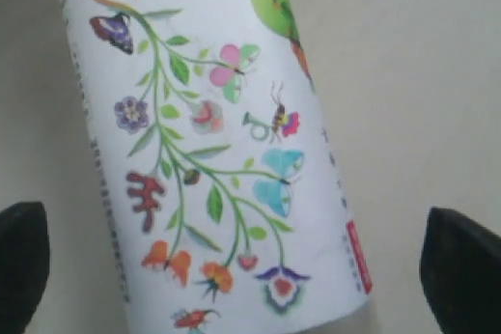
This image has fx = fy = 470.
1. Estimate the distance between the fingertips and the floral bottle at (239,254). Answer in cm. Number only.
1.5
